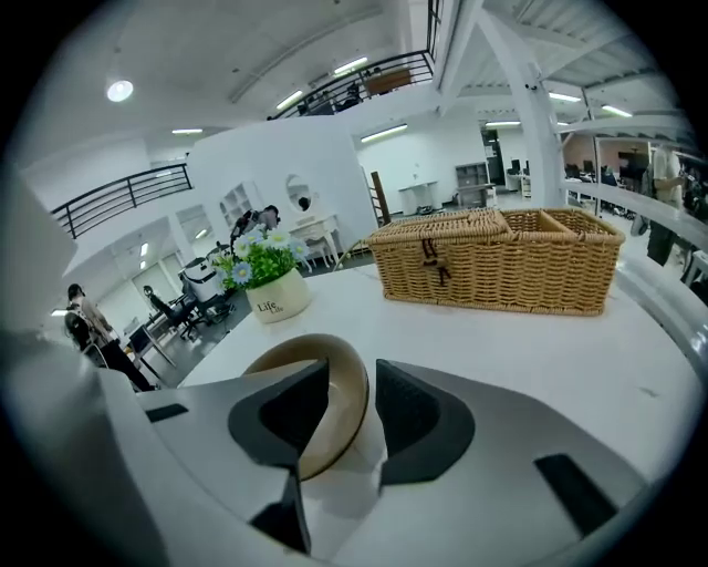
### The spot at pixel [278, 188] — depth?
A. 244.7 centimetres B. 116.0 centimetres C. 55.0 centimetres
A

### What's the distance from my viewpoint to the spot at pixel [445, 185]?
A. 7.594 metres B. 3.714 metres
B

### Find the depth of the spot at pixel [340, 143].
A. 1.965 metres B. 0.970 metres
A

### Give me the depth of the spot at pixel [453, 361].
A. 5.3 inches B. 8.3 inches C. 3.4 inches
A

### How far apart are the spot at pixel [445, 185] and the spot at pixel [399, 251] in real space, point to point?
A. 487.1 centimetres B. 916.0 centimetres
A

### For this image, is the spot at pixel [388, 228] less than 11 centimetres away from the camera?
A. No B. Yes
A

